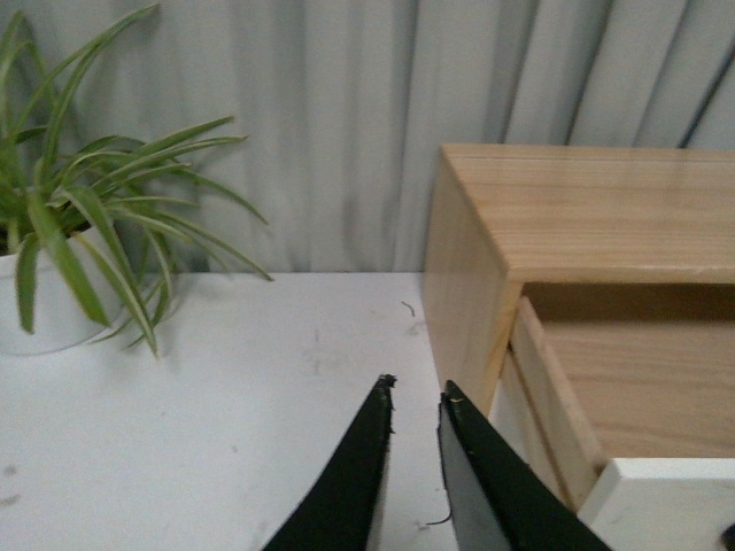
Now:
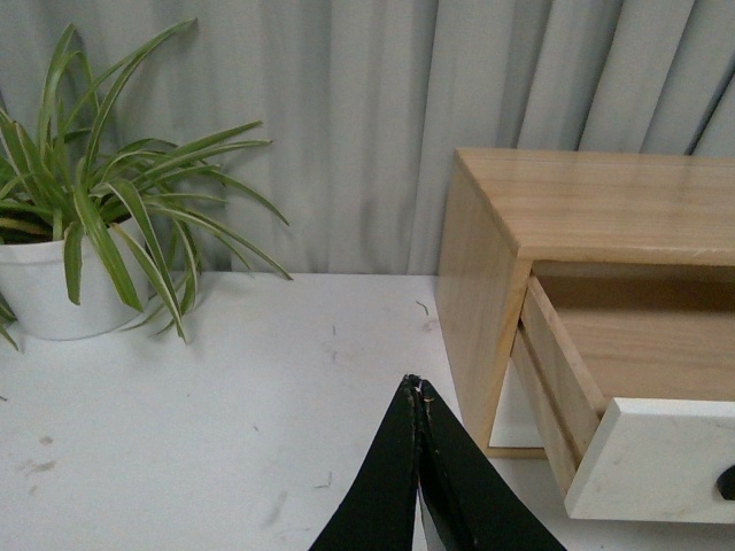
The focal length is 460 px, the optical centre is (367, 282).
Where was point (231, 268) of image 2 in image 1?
[209, 268]
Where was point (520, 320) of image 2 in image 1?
[510, 343]
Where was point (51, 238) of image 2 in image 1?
[6, 249]
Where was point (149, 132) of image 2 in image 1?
[113, 129]
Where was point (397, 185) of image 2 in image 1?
[380, 181]
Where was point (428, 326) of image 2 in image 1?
[415, 329]
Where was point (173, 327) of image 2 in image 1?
[145, 340]
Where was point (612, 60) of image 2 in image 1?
[605, 49]
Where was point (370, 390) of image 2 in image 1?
[354, 402]
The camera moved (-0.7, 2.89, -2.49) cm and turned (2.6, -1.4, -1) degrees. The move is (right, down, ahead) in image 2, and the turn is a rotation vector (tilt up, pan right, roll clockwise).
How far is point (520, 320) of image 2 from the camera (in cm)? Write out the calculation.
Match in image 1: (510, 343)
Lens distortion: small
Without the rotation = (510, 343) rotated by (-2.6, 1.4, 1) degrees = (522, 368)
Disparity in y = 368 - 320 = 48 px
Pixels from centre = 368 - 282 = 86 px
Depth = (focal length * move down - pixels from centre * move ahead) / disparity = (460 * 2.89 - 86 * (-2.49)) / 48 = (1329.4 - (-214.14)) / 48 = 1543.54 / 48 = 32.2 cm
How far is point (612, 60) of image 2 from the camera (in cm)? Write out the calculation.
Match in image 1: (605, 49)
Lens distortion: small
Without the rotation = (605, 49) rotated by (-2.6, 1.4, 1) degrees = (618, 76)
Disparity in y = 76 - 60 = 16 px
Pixels from centre = 76 - 282 = -206 px
Depth = (focal length * move down - pixels from centre * move ahead) / disparity = (460 * 2.89 - (-206) * (-2.49)) / 16 = (1329.4 - 512.94) / 16 = 816.46 / 16 = 51.0 cm
